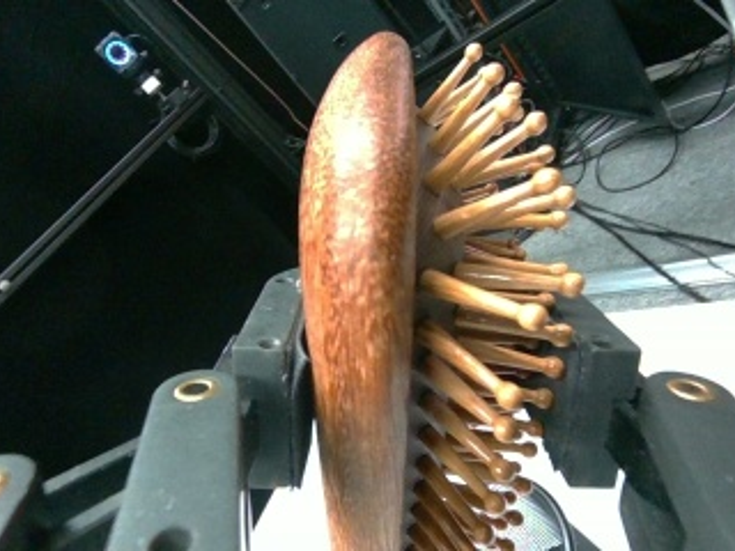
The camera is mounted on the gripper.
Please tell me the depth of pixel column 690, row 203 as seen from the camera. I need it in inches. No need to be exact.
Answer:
I'd say 52 inches.
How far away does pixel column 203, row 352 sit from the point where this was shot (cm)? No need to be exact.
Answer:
The camera is 129 centimeters from pixel column 203, row 352.
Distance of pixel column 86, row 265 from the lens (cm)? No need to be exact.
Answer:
Pixel column 86, row 265 sits about 110 centimeters away.
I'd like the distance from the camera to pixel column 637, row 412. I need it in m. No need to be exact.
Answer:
Somewhere near 0.07 meters.
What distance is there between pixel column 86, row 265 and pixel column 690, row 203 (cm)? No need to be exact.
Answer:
Roughly 151 centimeters.
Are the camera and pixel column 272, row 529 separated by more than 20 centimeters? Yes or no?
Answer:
yes
